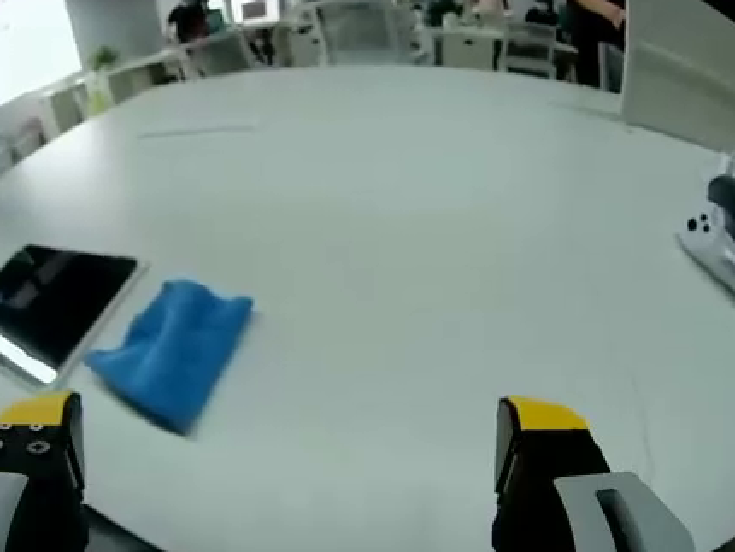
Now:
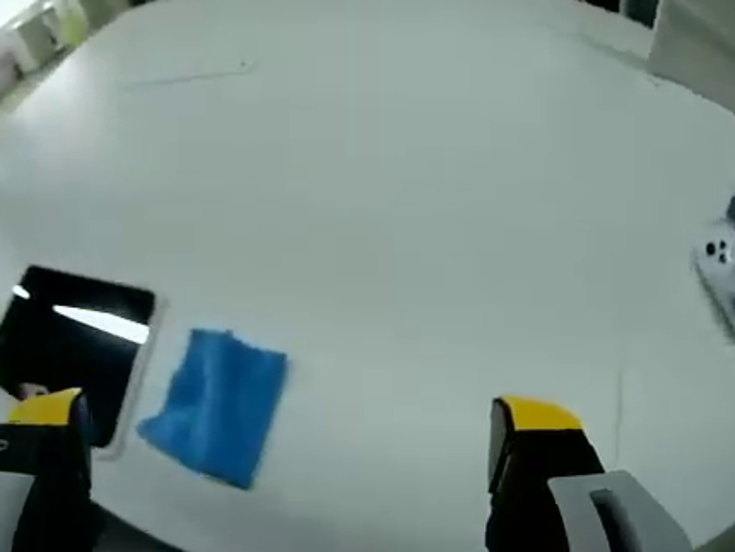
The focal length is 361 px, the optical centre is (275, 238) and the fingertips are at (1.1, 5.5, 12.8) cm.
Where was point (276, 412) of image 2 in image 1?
[234, 353]
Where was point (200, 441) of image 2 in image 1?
[146, 371]
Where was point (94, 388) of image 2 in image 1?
[56, 331]
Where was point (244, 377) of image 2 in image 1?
[206, 317]
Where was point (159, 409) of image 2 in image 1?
[114, 345]
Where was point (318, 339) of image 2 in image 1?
[288, 295]
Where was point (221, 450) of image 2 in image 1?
[166, 382]
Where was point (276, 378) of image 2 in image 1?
[239, 321]
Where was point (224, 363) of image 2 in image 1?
[189, 304]
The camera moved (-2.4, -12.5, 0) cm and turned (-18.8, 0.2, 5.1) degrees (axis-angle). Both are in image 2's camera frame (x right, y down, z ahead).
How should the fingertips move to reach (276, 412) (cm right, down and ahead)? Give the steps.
Same point in image 1: (234, 353)
Lens distortion: significant, but it mostly cancels in the depth
With the camera's turn undone = (234, 353) rotated by (18.8, -0.2, -5.1) degrees = (239, 234)
Disparity in y = 234 − 412 = -178 px
Pixels from centre = 234 − 238 = -4 px
Depth = (focal length × move down − pixels from centre × move ahead) / disparity = (361 × (-12.5) − (-4) × 0) / (-178) = (-4512.5 − 0) / (-178) = -4512.5 / (-178) = 25.4 cm
Right of the camera ≈ 0.1 cm
Down from the camera ≈ 13.4 cm
From the fingertips = (right, down, depth) − fingertips = (0.1, 13.4, 25.4) − (1.1, 5.5, 12.8) = (-1.0, 7.9, 12.6) cm
Would closing now pinch that exact spot? no
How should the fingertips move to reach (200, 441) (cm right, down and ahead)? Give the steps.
Same point in image 1: (146, 371)
Lens distortion: too large to triangulate
Estimated depth ≈ 22.1 cm
Right of the camera ≈ -5.2 cm
Down from the camera ≈ 14.2 cm
From the fingertips = (right, down, depth) − fingertips = (-5.2, 14.2, 22.1) − (1.1, 5.5, 12.8) = (-6.3, 8.7, 9.3) cm
Would closing now pinch that exact spot? no
